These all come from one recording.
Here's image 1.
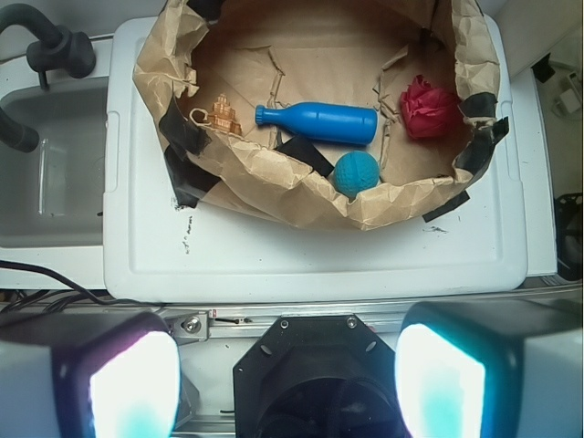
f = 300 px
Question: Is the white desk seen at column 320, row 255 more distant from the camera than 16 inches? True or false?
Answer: False

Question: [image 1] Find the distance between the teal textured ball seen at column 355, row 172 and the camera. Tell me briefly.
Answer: Somewhere near 10.4 inches.

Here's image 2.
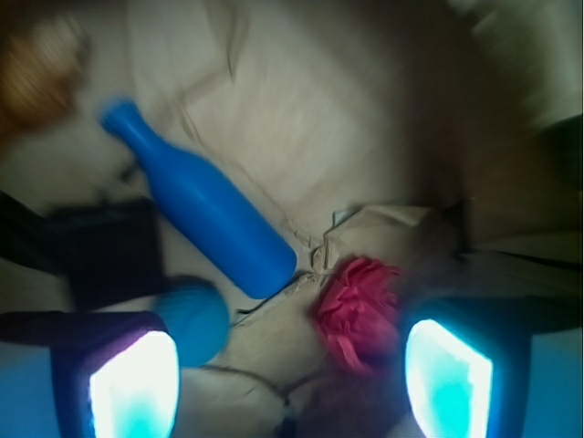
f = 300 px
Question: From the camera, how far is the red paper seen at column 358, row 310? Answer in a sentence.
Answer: The red paper seen at column 358, row 310 sits about 5.9 inches away.

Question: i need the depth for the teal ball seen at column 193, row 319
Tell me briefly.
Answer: About 5.4 inches from the camera.

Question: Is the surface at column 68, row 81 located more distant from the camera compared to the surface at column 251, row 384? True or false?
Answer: False

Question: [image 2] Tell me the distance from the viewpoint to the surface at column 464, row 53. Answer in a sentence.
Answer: It's about 4.5 inches away.

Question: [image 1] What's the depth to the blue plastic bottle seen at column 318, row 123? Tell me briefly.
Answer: Maybe 10.8 inches.

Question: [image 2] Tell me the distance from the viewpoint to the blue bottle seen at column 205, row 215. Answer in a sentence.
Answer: I'd estimate 5.2 inches.

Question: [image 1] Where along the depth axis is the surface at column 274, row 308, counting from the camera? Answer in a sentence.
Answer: The surface at column 274, row 308 sits about 11.0 inches away.

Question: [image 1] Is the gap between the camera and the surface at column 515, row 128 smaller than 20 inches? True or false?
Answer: True

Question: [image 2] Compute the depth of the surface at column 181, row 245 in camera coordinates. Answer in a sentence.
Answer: I'd say 6.1 inches.

